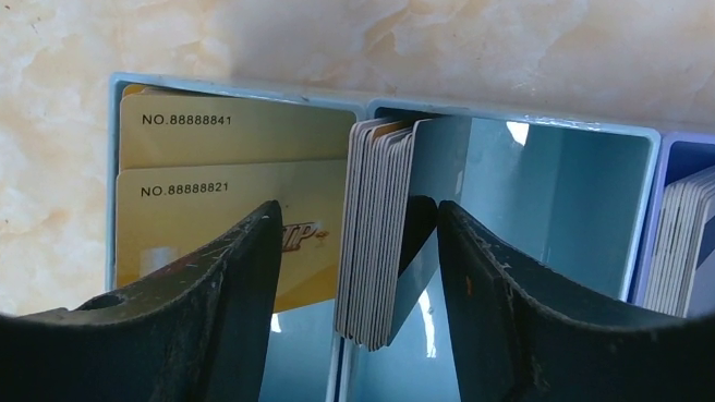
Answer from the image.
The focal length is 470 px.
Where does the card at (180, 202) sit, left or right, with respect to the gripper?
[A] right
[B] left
B
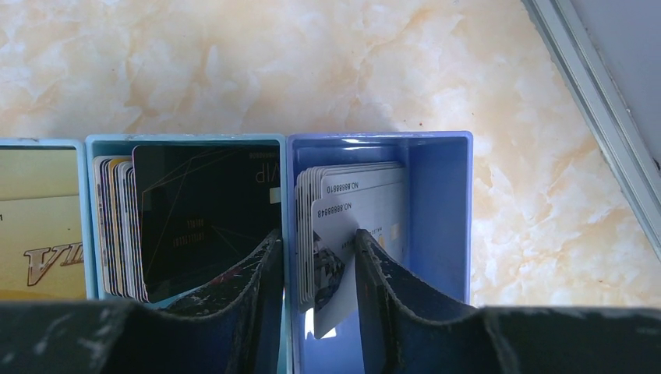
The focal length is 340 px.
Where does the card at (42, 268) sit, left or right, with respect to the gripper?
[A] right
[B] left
B
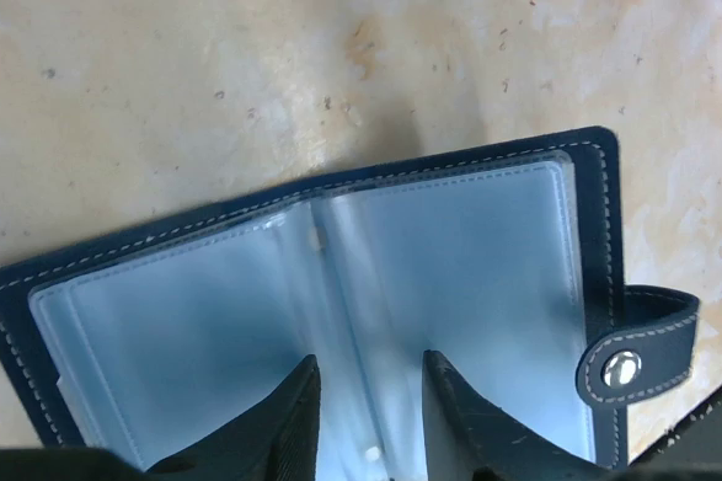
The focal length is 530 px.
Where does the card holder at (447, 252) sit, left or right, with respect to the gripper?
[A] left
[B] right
B
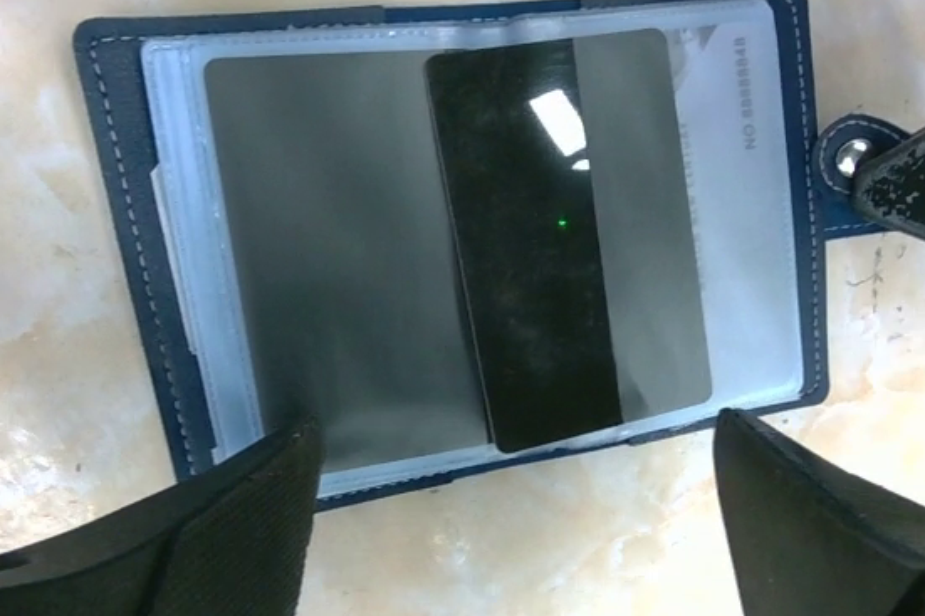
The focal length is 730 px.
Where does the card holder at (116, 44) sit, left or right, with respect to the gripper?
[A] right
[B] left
B
